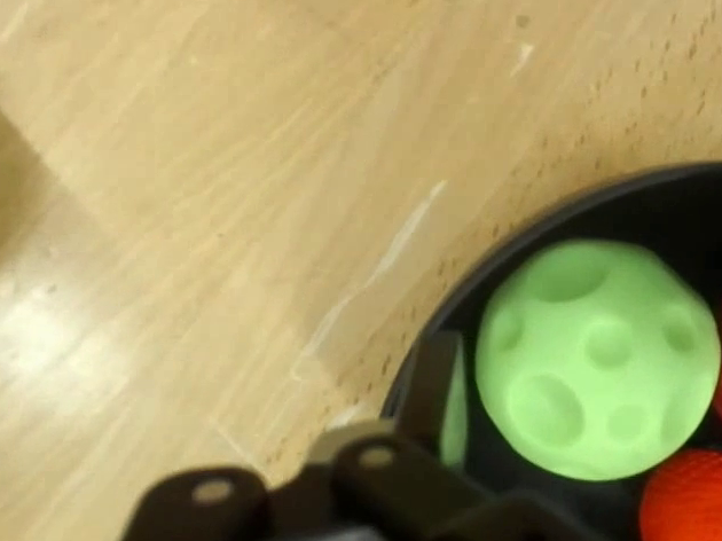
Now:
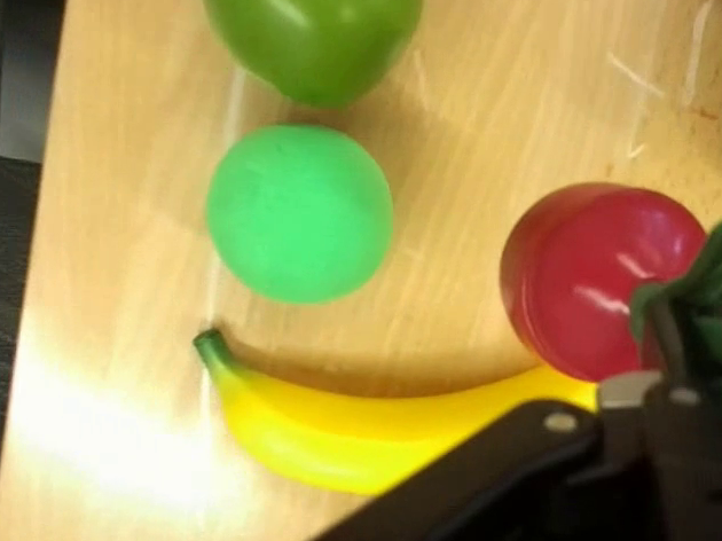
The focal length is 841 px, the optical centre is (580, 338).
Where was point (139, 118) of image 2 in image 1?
out of view
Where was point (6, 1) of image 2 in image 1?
out of view
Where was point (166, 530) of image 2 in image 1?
out of view
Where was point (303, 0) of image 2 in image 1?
out of view
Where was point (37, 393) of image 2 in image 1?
out of view
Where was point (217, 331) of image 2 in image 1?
out of view
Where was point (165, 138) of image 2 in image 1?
out of view
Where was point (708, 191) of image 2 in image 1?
out of view
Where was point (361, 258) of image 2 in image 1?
out of view
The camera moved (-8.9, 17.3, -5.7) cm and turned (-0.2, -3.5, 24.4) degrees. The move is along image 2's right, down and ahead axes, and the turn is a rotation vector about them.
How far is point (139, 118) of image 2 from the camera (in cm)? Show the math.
Same point in image 1: out of view, so can't triangulate
Depth ~ 29.1 cm
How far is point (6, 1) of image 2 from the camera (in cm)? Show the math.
Same point in image 1: out of view, so can't triangulate
Depth ~ 95.5 cm
